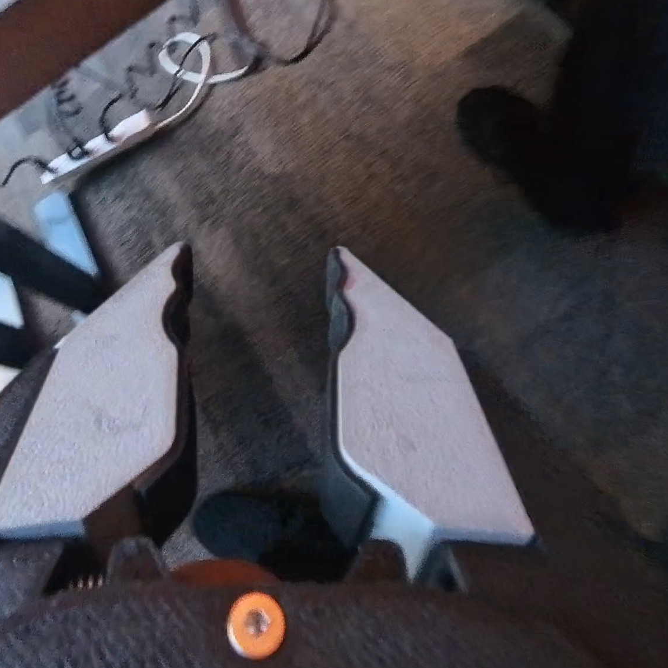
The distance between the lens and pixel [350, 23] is 960 mm.
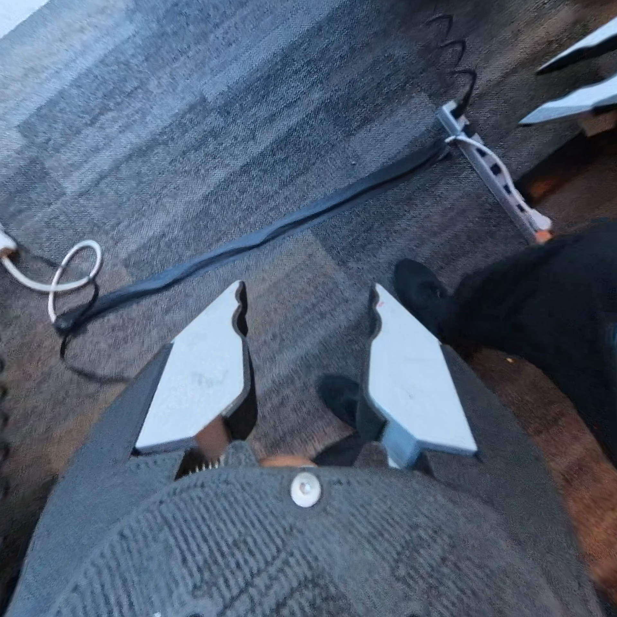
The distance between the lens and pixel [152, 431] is 63 mm.
